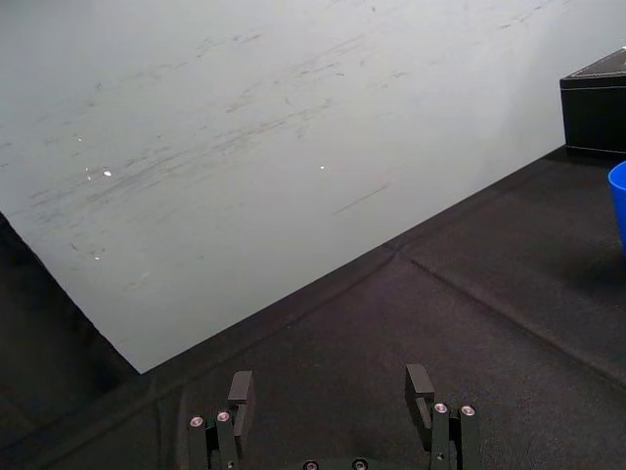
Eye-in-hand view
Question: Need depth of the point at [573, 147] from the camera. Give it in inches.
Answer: The camera is 22.0 inches from the point at [573, 147].

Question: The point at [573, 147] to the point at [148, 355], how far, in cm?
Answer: My estimate is 75.8 centimetres.

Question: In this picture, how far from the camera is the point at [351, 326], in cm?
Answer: Roughly 44.1 centimetres from the viewpoint.

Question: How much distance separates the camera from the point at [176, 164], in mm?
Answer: Roughly 602 millimetres from the viewpoint.

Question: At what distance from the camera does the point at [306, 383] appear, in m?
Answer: Roughly 0.388 metres from the viewpoint.

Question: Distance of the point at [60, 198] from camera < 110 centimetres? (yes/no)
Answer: Yes

